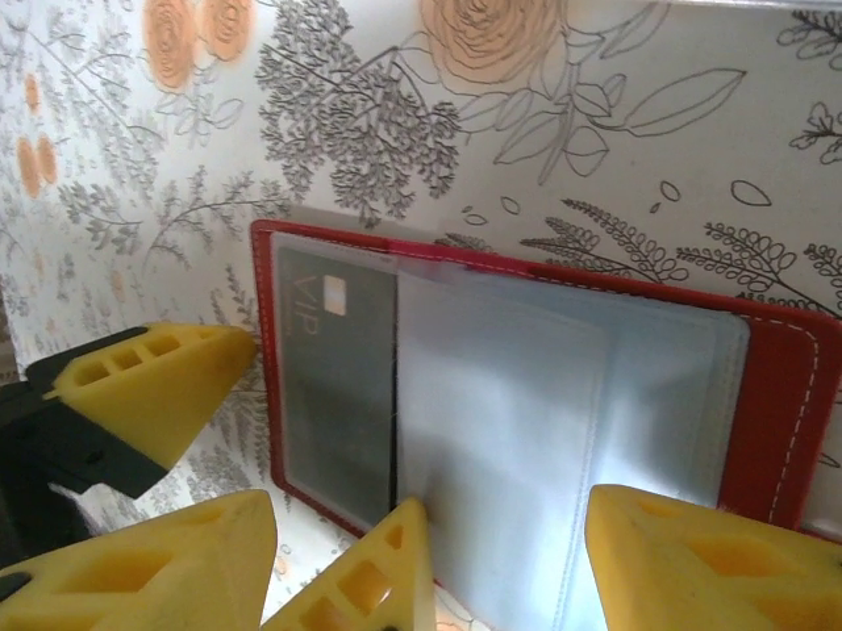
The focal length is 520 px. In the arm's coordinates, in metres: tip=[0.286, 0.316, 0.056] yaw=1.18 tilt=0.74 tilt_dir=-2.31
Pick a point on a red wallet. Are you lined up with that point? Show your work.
Red wallet: pixel (791, 360)
Going straight down, the gripper lands at: (528, 443)
Gap right in the image ≈ 0.047 m
Gap up in the image ≈ 0.028 m
Image right, in the arm's axes = (cos(yaw), sin(yaw)) = (cos(1.18), sin(1.18)) = (0.381, 0.925)
Image up, in the arm's axes = (-sin(yaw), cos(yaw)) = (-0.925, 0.381)
Move = gap right × image right + gap up × image up = 0.047 × (0.381, 0.925) + 0.028 × (-0.925, 0.381) = (-0.008, 0.054) m
Target = tip + move = (0.286, 0.316) + (-0.008, 0.054) = (0.278, 0.370) m
Length of the move = √((-0.008)² + 0.054²) = 0.055 m
Lined up (within 0.02 m)? 0.055 ≥ 0.02, so no
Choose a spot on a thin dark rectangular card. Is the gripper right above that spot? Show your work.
Thin dark rectangular card: pixel (334, 301)
Going straight down, the gripper lands at: (528, 443)
Gap right in the image ≈ -0.063 m
Gap up in the image ≈ 0.027 m
Image right, in the arm's axes = (cos(yaw), sin(yaw)) = (cos(1.18), sin(1.18)) = (0.381, 0.925)
Image up, in the arm's axes = (-sin(yaw), cos(yaw)) = (-0.925, 0.381)
Move = gap right × image right + gap up × image up = -0.063 × (0.381, 0.925) + 0.027 × (-0.925, 0.381) = (-0.049, -0.048) m
Target = tip + move = (0.286, 0.316) + (-0.049, -0.048) = (0.237, 0.268) m
Length of the move = √((-0.049)² + (-0.048)²) = 0.069 m
Lined up (within 0.02 m)? 0.069 ≥ 0.02, so no
